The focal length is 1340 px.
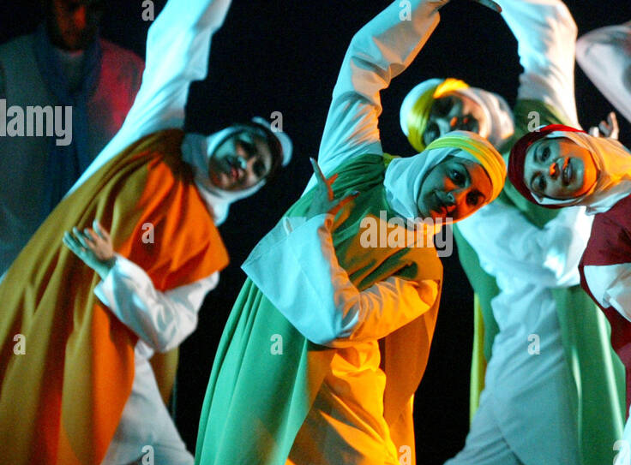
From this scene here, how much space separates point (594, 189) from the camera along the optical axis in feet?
13.0

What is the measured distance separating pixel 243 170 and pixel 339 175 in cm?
35

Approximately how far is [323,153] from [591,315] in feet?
3.34

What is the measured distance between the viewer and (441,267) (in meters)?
4.08

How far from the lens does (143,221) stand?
167 inches

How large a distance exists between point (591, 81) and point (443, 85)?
1.65 ft

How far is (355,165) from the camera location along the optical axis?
407cm

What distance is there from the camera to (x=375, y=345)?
4.00 metres

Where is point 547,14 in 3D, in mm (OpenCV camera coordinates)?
(762, -720, 4377)

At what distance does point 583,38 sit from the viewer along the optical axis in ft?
14.5

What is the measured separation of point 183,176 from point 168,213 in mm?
134

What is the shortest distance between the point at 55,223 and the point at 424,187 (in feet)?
3.96

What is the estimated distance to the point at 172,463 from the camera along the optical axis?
165 inches

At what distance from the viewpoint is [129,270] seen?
13.6 feet

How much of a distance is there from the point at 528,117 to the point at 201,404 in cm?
141

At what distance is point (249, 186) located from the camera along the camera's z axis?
4.28 meters

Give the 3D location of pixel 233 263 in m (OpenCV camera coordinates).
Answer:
(-0.26, 0.10, 4.31)

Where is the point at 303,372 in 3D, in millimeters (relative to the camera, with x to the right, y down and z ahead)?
(-34, 411, 3907)
